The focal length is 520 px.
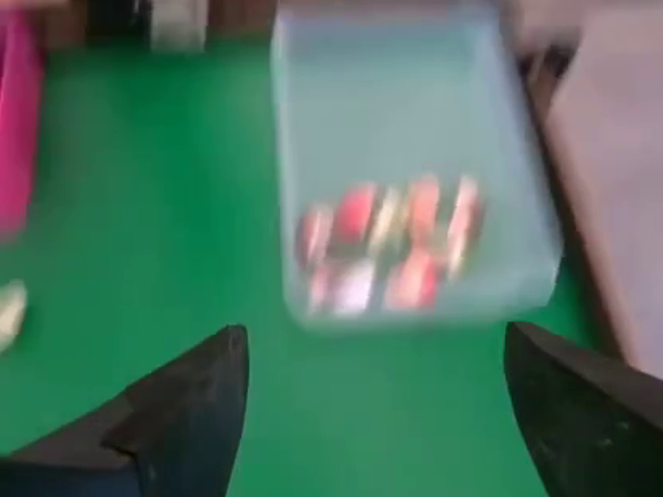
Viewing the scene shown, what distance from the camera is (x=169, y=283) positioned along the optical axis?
0.432 metres

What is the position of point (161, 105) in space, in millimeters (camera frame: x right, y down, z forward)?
(-164, -138, 505)

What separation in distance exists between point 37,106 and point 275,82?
0.746 feet

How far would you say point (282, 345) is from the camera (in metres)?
0.418

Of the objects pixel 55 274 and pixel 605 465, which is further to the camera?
pixel 55 274

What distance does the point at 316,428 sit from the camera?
1.292ft

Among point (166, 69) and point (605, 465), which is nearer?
point (605, 465)

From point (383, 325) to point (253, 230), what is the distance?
0.138 meters

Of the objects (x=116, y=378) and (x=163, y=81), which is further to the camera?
(x=163, y=81)

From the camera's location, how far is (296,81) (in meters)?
0.518

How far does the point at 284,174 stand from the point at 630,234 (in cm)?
129.5

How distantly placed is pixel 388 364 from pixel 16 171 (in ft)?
1.136

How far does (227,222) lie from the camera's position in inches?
18.04

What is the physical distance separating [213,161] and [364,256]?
0.165 metres

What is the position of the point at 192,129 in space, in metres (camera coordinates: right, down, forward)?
(-0.132, -0.112, 0.496)

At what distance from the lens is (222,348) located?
0.092 m

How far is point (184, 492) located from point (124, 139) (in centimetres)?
47.2

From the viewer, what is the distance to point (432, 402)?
408 millimetres

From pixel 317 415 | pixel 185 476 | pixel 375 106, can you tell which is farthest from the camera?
pixel 375 106

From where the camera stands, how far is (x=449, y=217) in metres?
0.466

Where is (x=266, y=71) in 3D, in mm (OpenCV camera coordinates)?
(-66, -178, 531)

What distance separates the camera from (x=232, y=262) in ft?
1.453

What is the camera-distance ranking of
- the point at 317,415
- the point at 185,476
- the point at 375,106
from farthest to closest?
the point at 375,106
the point at 317,415
the point at 185,476
